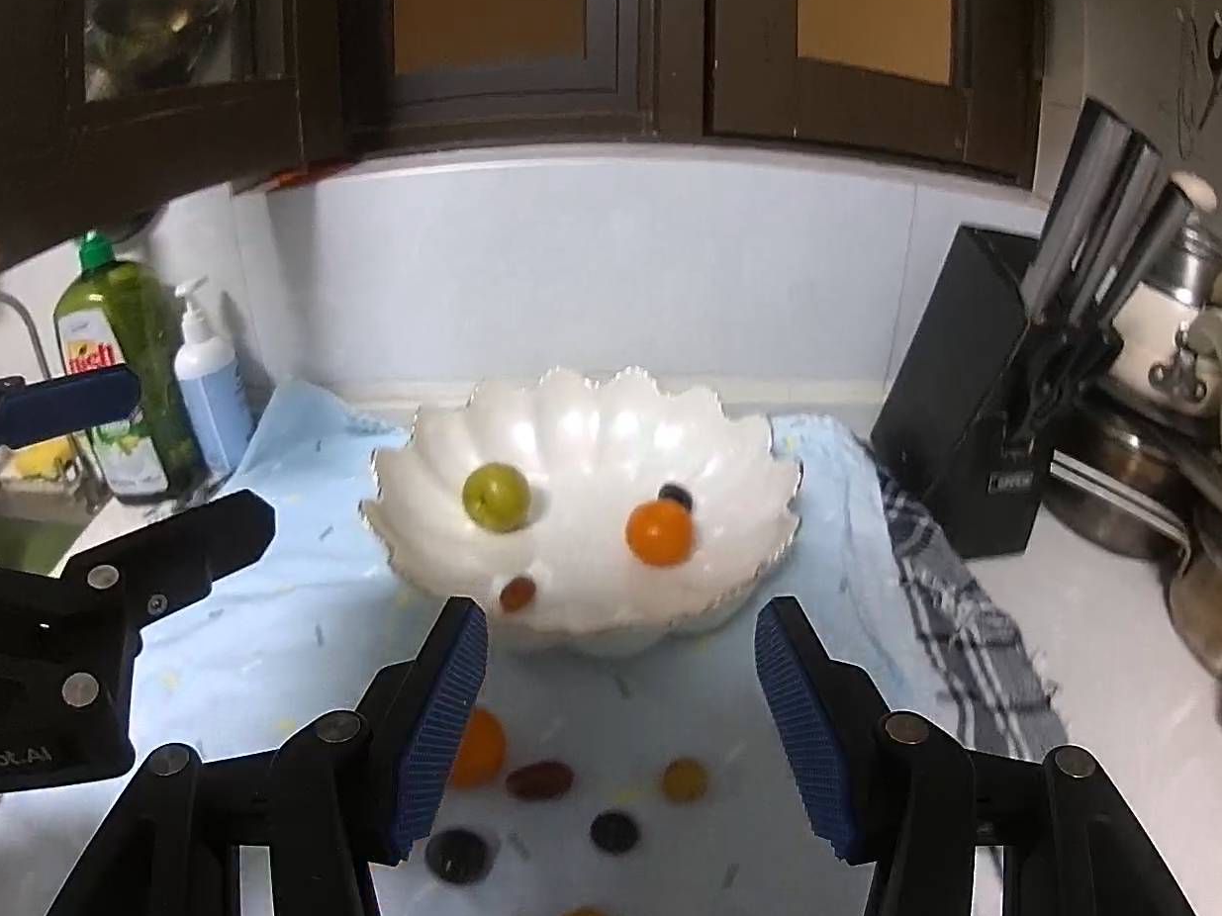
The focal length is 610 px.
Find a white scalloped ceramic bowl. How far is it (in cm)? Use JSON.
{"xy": [593, 448], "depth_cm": 49.6}
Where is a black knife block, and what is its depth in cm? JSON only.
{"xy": [956, 400], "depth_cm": 37.9}
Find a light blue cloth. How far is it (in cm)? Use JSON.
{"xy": [736, 913], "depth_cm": 20.4}
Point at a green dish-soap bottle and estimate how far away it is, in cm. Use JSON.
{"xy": [115, 315], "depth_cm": 36.4}
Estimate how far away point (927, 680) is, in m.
0.31
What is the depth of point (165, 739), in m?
0.25
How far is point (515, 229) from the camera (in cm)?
45.8
